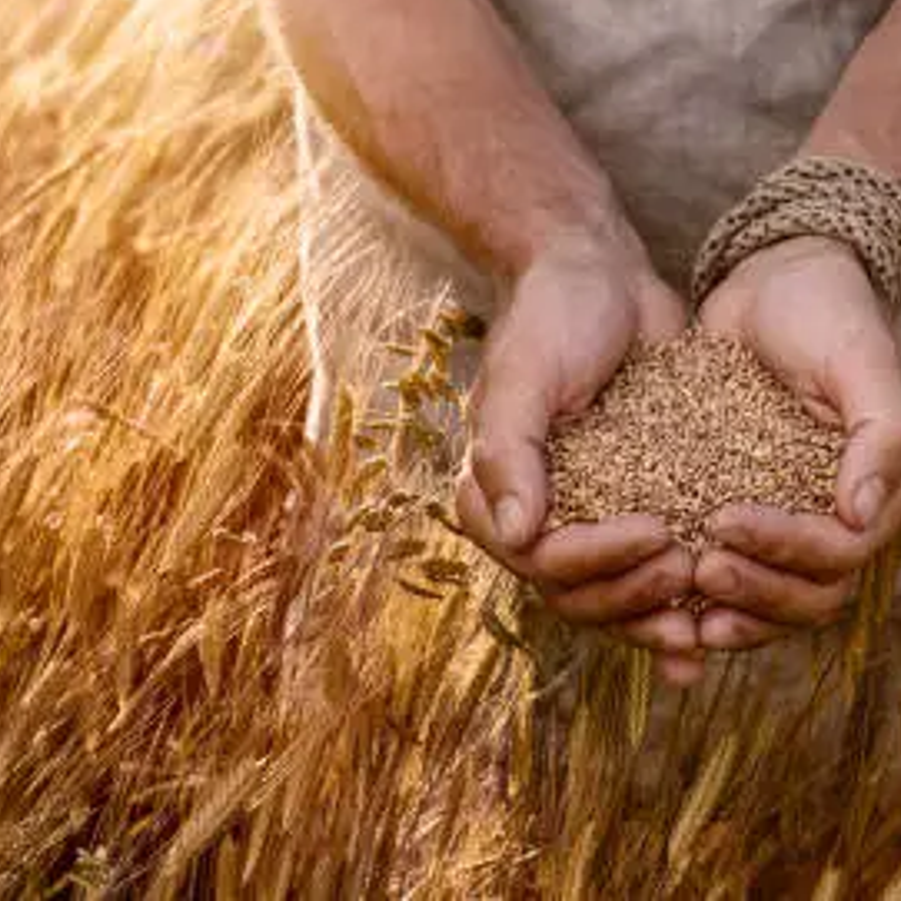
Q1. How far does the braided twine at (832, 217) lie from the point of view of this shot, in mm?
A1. 1623mm

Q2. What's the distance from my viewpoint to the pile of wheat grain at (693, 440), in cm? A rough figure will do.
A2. 163cm

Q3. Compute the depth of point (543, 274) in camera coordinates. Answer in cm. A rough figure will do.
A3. 162cm

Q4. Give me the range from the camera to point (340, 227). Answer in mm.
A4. 1800mm

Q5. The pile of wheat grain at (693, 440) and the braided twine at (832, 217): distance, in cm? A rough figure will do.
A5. 10cm

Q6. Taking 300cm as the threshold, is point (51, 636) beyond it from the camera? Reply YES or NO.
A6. NO

